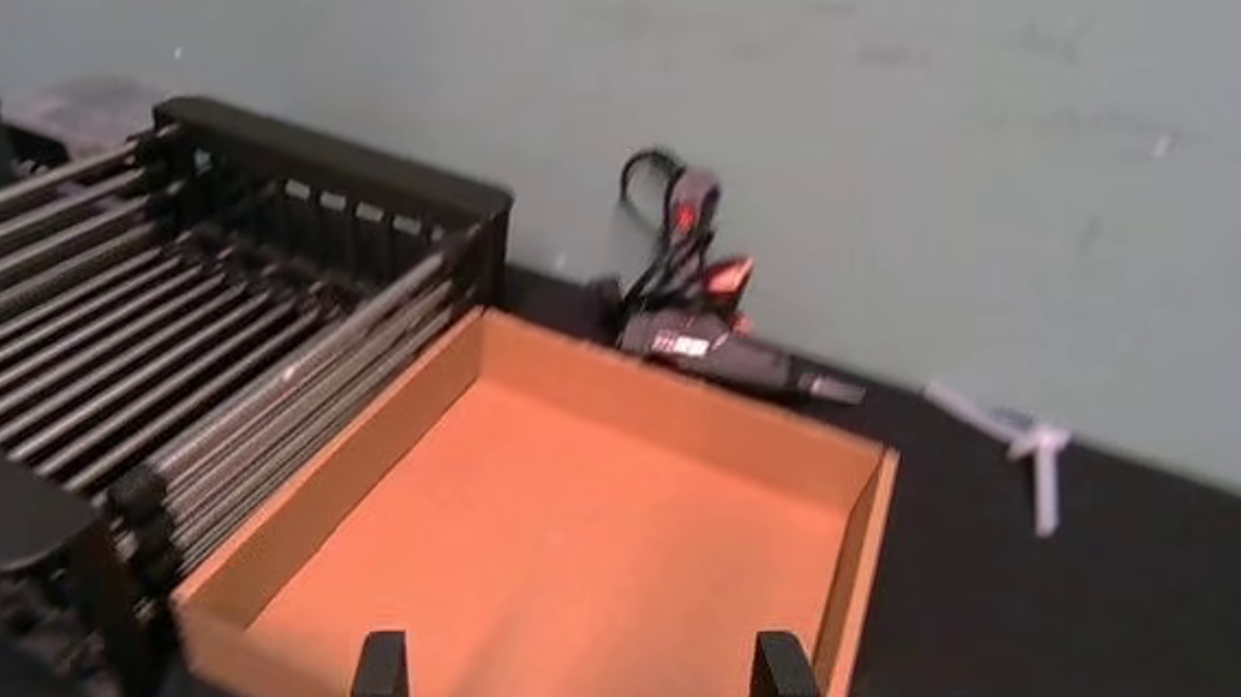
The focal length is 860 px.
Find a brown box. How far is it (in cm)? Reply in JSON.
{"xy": [577, 523], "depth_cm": 36.5}
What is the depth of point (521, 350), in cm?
41.6
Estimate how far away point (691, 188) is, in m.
0.434
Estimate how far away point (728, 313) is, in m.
0.439
